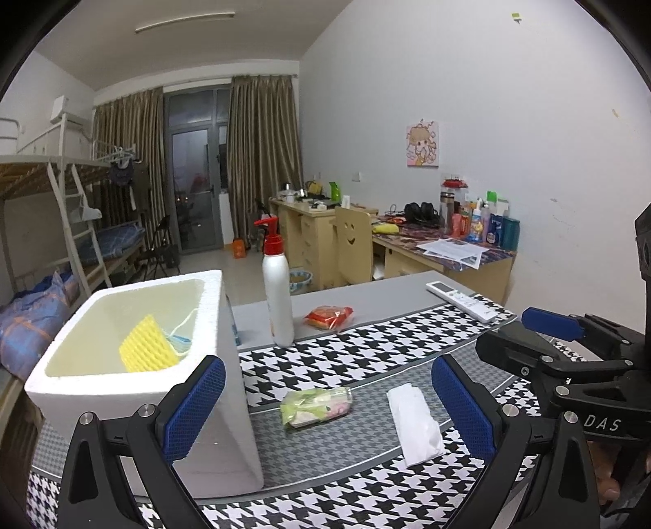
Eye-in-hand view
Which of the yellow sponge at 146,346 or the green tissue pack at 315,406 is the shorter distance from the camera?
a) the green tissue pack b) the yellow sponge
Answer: b
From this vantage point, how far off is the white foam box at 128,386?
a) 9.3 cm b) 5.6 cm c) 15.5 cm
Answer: a
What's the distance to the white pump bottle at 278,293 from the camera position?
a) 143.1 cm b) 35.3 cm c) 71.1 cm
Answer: b
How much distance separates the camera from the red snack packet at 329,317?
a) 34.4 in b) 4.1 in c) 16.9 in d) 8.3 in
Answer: c
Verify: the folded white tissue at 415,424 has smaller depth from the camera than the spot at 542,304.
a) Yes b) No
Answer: a
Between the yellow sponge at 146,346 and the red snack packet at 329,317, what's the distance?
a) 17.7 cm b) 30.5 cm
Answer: b
